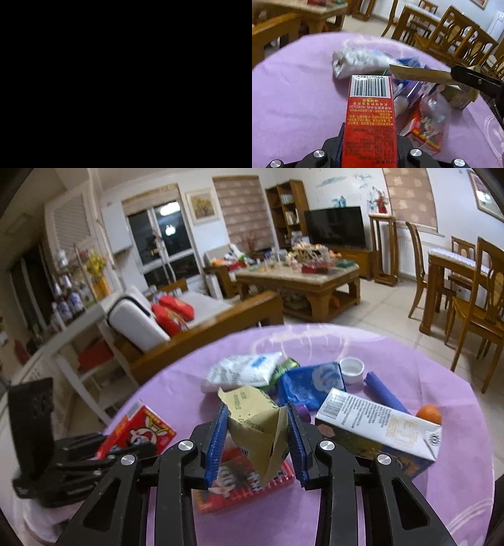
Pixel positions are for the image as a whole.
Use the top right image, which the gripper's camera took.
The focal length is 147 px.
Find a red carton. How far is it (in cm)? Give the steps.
Position in the image: (368, 133)
Edge pixels: (344, 137), (396, 135)
Size in pixels = √((396 - 344)² + (137 - 135)²) = 52 px
Real size ≈ 3.2 cm
Depth = focal length · real size / size in pixels = 147 · 3.2 / 52 = 9.0 cm
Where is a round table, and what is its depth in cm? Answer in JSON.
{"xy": [281, 103], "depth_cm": 16.0}
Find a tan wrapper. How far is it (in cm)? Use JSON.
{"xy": [421, 74], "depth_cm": 16.8}
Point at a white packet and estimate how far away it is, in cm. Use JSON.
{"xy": [357, 63], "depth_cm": 22.4}
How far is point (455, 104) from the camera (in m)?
0.263
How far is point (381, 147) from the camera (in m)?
0.081
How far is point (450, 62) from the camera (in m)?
1.555
